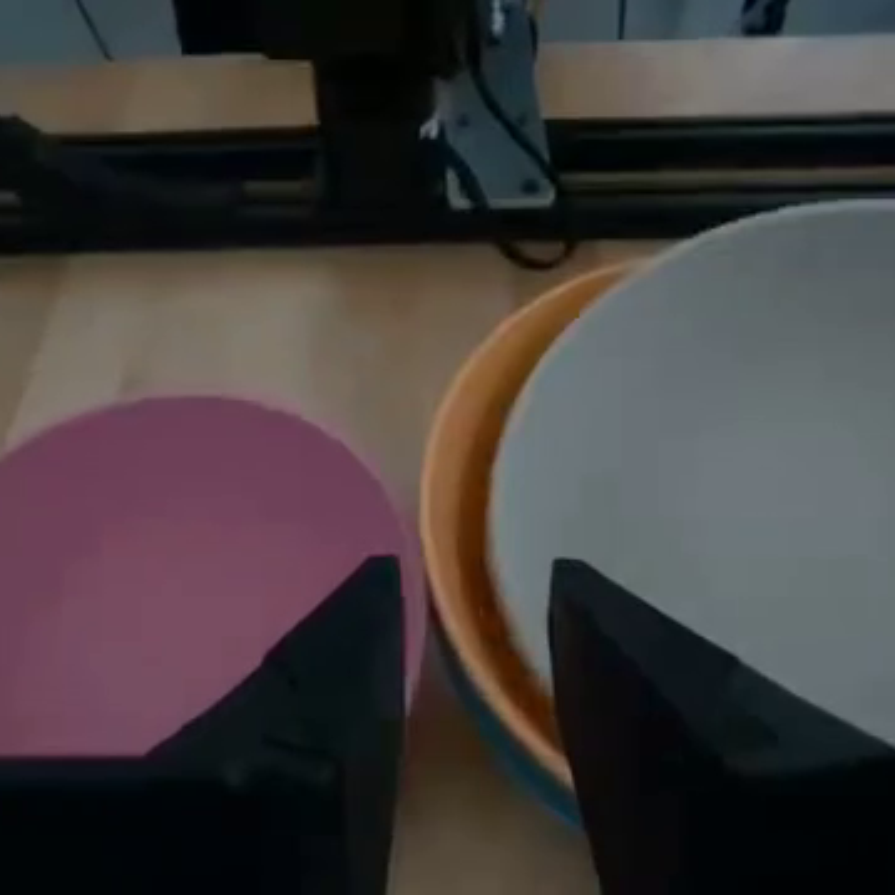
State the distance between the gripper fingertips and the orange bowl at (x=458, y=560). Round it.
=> Approx. 4 in
